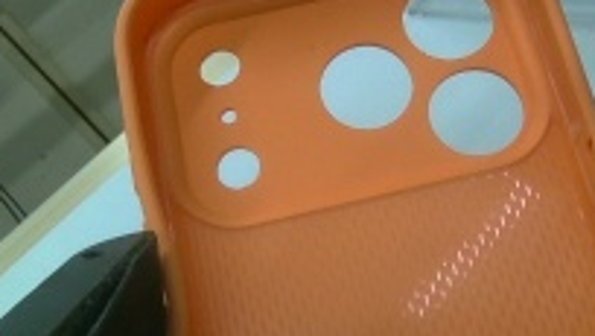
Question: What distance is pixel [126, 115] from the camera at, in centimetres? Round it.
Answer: 10 centimetres

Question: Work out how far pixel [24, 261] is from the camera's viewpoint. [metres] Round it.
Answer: 0.40 metres

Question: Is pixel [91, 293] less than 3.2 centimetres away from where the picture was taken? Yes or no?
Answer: no

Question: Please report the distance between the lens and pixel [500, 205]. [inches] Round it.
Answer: 4 inches

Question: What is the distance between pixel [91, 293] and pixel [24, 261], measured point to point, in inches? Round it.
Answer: 14 inches

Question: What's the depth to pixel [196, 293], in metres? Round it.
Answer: 0.10 metres

